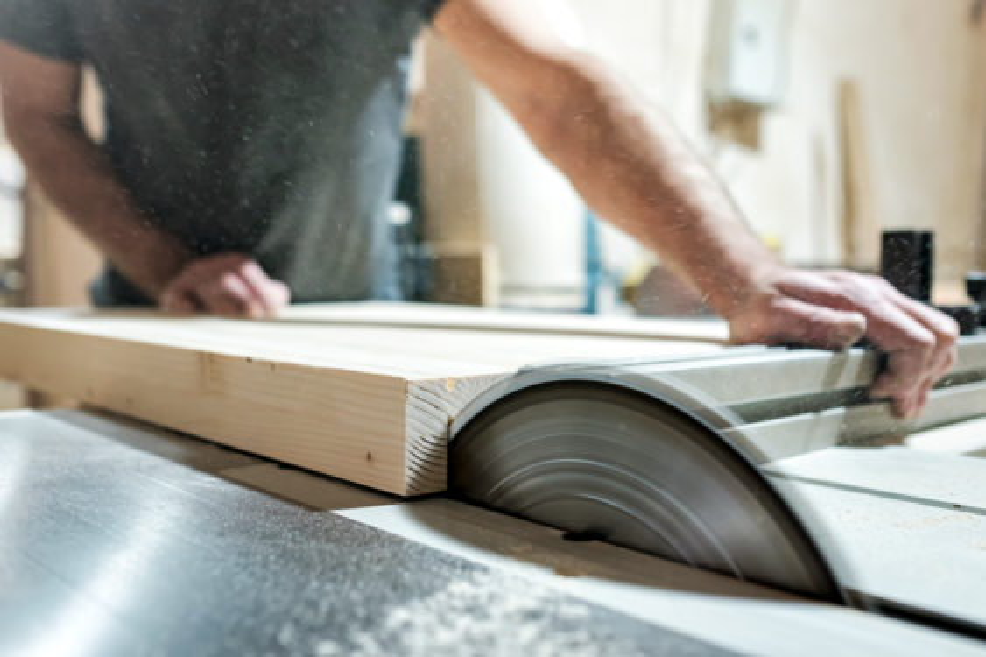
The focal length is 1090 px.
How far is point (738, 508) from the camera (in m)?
0.65
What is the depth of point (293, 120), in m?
0.99
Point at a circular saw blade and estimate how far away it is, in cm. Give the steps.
Position in the image: (634, 482)
Edge pixels: (470, 419), (831, 570)
Span in pixels = sqrt((831 - 470)**2 + (570 - 419)**2) = 391 px
Real span ~ 25.0 cm
Distance from the camera = focal length * real span / span in pixels = 1090 * 25.0 / 391 = 69.7 cm
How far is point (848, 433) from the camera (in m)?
0.79
